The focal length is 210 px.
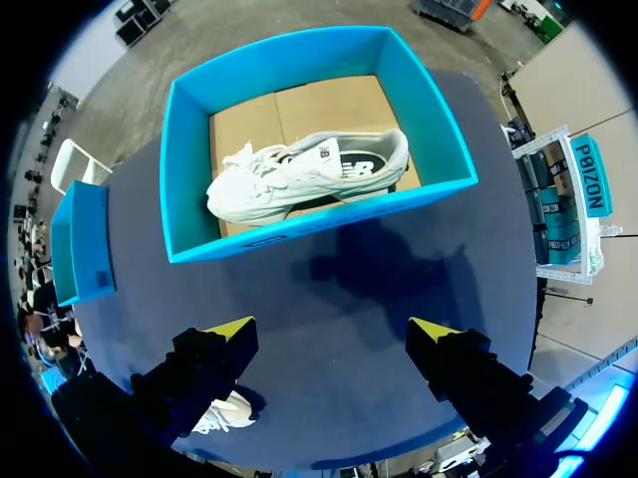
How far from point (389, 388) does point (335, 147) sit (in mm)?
425

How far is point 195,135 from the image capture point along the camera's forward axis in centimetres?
26.9

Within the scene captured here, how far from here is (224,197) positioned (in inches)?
10.15

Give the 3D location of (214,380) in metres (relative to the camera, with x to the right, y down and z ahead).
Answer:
(-0.046, 0.053, 0.059)

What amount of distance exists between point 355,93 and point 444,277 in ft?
1.26

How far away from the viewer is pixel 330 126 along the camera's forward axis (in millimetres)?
327

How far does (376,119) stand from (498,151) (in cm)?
30.9

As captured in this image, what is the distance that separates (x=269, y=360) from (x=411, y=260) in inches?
12.16

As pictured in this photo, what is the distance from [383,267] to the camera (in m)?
0.33

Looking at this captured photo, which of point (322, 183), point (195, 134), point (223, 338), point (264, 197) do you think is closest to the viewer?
point (223, 338)

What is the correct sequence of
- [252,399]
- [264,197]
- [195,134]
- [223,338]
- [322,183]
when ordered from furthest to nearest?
[252,399] → [195,134] → [264,197] → [322,183] → [223,338]

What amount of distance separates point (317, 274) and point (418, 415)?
16.27 inches

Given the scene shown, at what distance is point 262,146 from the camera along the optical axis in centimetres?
32.4

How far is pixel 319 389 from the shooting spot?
0.33 m

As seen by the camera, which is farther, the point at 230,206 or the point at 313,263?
the point at 313,263

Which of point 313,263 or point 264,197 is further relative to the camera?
point 313,263

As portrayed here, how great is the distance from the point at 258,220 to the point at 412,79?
31.9 cm

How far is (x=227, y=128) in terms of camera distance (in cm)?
32.0

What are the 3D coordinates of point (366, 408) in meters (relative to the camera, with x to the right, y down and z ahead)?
(0.069, 0.339, 0.333)

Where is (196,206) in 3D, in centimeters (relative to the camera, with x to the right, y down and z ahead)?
(-20.2, -5.7, 26.2)

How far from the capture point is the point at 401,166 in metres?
0.23

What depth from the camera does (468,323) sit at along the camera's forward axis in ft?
1.11
